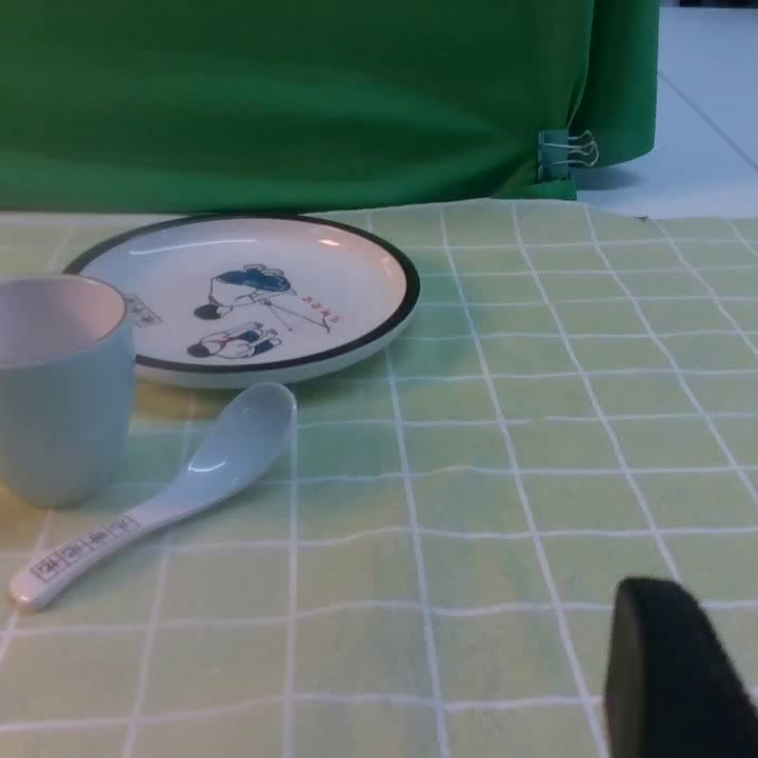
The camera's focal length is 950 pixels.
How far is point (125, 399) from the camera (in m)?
0.371
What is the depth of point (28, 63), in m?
0.581
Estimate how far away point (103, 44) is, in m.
0.577
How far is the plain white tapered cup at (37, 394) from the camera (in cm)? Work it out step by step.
Physical span ≈ 9.2 cm
Edge pixels: (17, 279), (58, 507)
Span in the image = √((58 − 17)² + (507 − 279)²) = 232 px
Distance = focal length × physical span ÷ span in the image = 950 × 9.2 ÷ 232 = 37.7 cm
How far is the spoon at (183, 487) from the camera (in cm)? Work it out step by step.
Physical span ≈ 13.4 cm
Edge pixels: (30, 611), (294, 399)
Span in the image = √((294 − 30)² + (611 − 399)²) = 339 px
Distance = focal length × physical span ÷ span in the image = 950 × 13.4 ÷ 339 = 37.6 cm
